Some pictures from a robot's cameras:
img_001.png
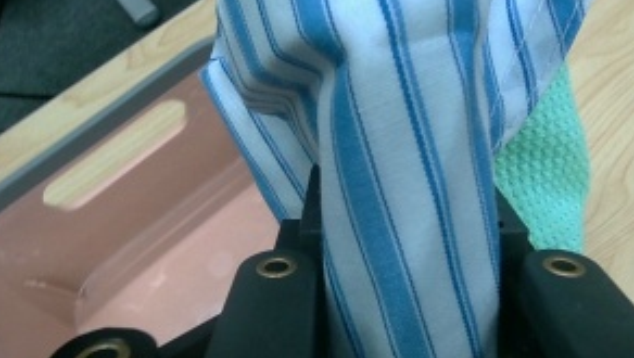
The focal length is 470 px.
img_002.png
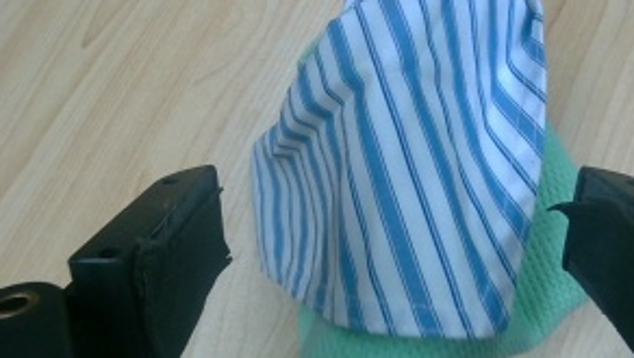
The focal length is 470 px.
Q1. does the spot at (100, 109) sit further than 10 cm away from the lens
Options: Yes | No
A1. Yes

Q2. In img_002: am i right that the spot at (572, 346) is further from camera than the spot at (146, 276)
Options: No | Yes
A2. Yes

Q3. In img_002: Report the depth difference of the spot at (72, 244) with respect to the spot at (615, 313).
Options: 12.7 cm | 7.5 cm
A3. 12.7 cm

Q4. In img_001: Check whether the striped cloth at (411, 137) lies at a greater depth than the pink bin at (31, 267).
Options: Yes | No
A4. No

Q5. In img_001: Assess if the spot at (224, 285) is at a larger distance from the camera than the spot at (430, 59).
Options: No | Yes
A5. Yes

